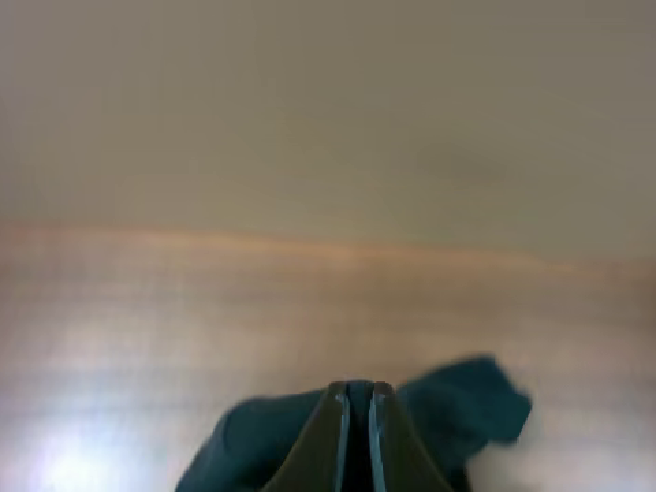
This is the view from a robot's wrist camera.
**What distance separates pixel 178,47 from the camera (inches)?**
15.7

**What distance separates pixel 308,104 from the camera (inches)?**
17.5

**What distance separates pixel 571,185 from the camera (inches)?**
20.8

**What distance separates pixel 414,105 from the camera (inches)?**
17.2

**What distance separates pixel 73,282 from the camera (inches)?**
23.9

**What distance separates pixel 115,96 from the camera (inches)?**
17.7

